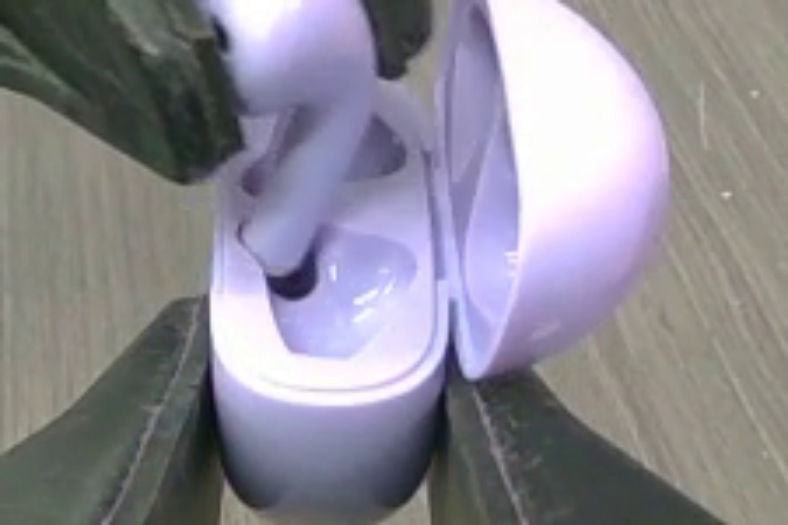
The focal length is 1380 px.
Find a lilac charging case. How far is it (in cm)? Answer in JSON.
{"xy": [492, 232], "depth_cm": 11.7}
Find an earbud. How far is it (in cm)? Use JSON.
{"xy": [288, 22], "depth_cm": 10.7}
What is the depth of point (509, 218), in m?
0.115
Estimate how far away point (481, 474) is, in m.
0.095
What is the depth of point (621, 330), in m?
0.434
